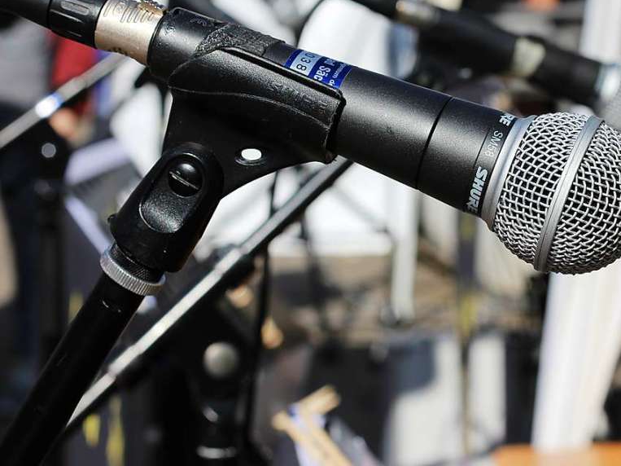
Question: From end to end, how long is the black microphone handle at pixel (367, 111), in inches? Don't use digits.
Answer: five inches

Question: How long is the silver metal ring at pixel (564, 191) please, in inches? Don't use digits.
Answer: two inches

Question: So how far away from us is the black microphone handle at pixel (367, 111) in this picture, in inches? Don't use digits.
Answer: fifteen inches

